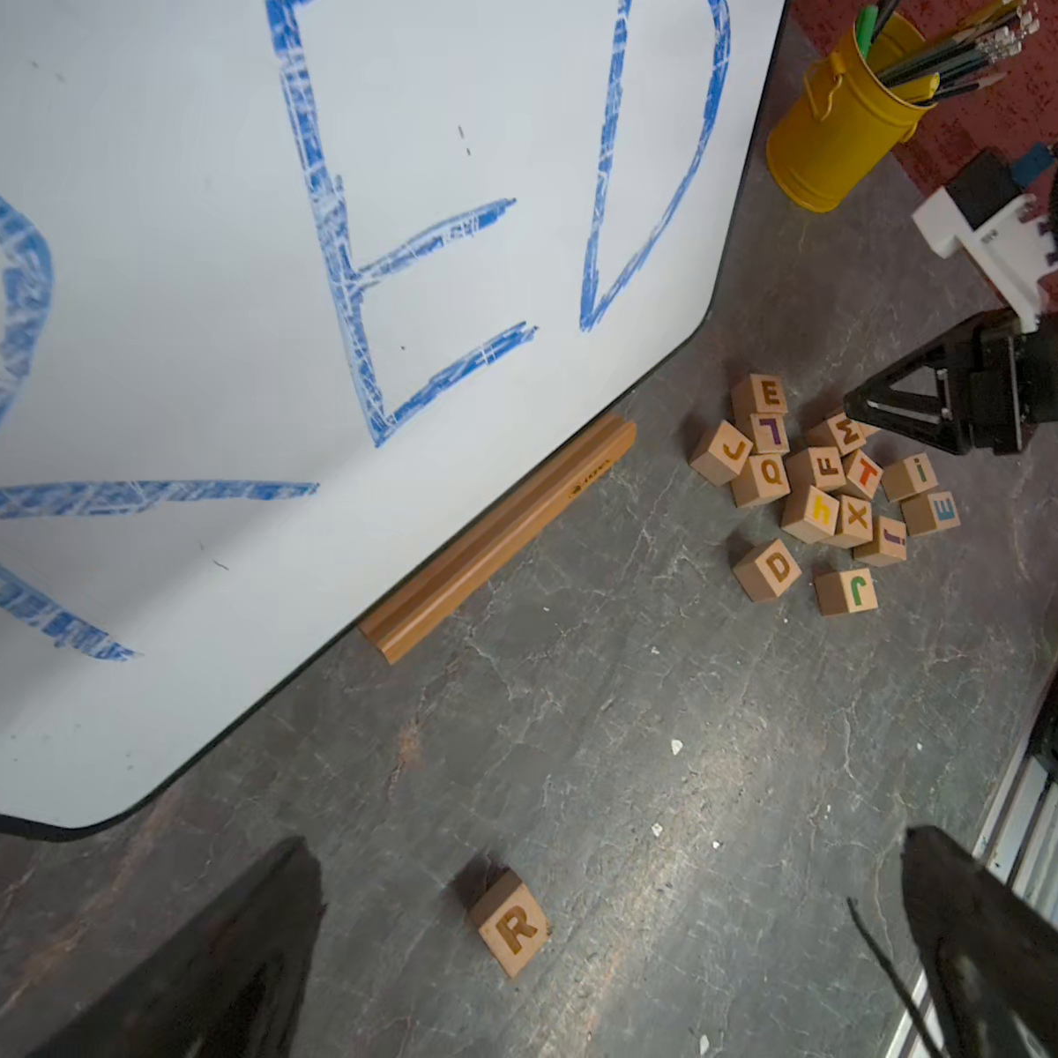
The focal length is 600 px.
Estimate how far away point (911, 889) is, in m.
0.094
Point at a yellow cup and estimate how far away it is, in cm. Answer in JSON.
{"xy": [849, 119], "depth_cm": 48.8}
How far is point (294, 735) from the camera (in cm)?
31.3
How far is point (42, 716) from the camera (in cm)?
18.5
